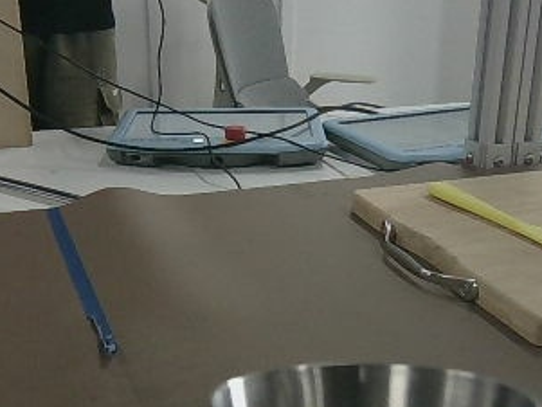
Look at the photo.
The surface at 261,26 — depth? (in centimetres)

231.7 centimetres

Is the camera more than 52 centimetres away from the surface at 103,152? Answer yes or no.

Yes

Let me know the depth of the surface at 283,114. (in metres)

1.292 metres

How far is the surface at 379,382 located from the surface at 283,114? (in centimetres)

108.7 centimetres

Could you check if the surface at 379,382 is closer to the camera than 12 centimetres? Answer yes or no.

No

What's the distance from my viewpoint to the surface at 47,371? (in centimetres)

41.3 centimetres

